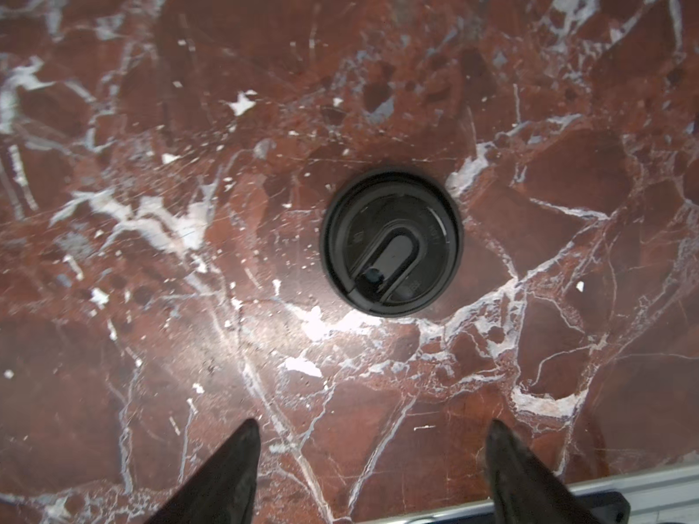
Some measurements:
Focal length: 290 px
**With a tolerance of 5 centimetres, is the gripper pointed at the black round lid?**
Yes.

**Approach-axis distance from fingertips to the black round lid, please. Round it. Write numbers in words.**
Ten centimetres.

